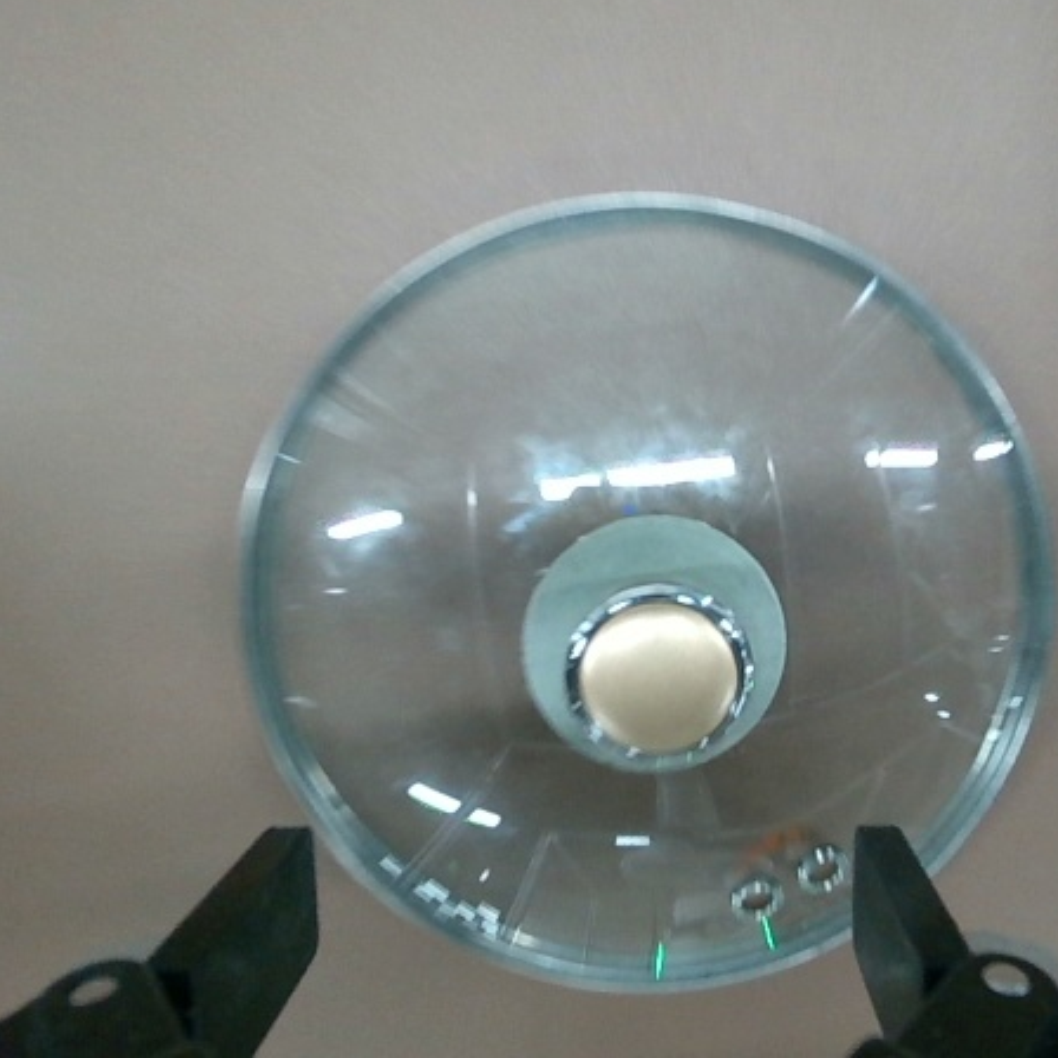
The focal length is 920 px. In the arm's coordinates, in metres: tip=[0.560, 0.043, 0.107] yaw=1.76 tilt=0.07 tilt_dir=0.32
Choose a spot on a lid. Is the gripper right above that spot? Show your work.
Lid: at (643, 397)
Spot straight below the gripper: (600, 722)
Gap right in the image ≈ 0.011 m
Gap up in the image ≈ 0.075 m
Image right, in the arm's axes = (cos(yaw), sin(yaw)) = (cos(1.76), sin(1.76)) = (-0.188, 0.982)
Image up, in the arm's axes = (-sin(yaw), cos(yaw)) = (-0.982, -0.188)
Move = gap right × image right + gap up × image up = 0.011 × (-0.188, 0.982) + 0.075 × (-0.982, -0.188) = (-0.076, -0.003) m
Target = tip + move = (0.560, 0.043) + (-0.076, -0.003) = (0.484, 0.040) m
Length of the move = √((-0.076)² + (-0.003)²) = 0.076 m
Lined up (within 0.02 m)? 0.076 ≥ 0.02, so no
